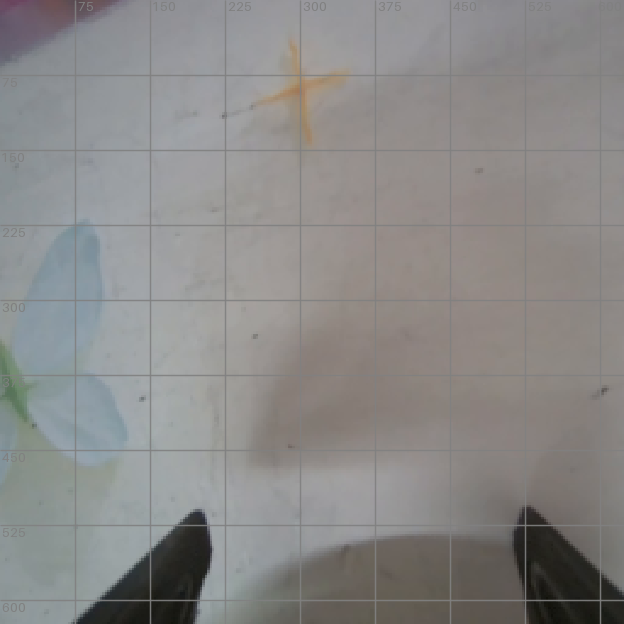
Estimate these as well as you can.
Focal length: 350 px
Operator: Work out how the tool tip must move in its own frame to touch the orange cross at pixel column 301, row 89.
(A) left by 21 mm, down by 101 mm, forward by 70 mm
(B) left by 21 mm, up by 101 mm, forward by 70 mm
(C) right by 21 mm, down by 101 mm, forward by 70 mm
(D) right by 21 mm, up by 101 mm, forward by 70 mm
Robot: (B) left by 21 mm, up by 101 mm, forward by 70 mm
